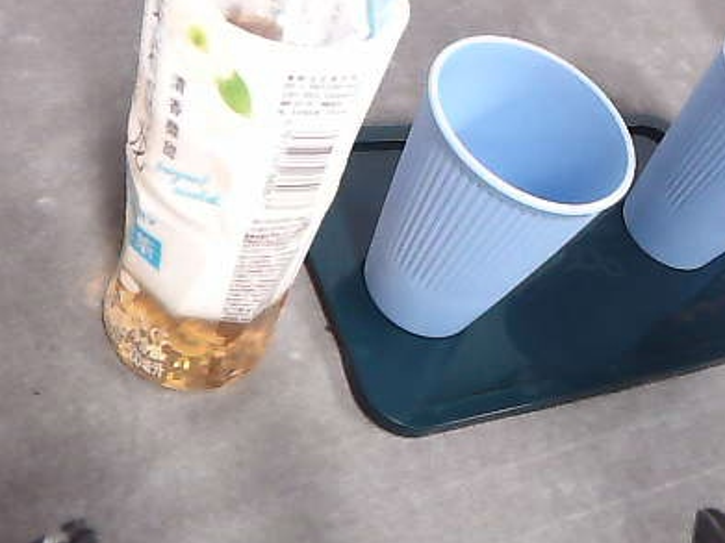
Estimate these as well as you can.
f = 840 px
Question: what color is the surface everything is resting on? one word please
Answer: gray

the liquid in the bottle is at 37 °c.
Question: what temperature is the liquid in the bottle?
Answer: 37 °c

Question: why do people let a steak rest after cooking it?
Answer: resting lets the juices settle back into the meat so it stays moist when you cut it.

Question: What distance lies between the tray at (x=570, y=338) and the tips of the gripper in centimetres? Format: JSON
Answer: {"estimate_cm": 31.3}

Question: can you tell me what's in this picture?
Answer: a bottle with a white label and amber liquid in it stands on a gray surface beside a dark tray holding two light blue ribbed cups.

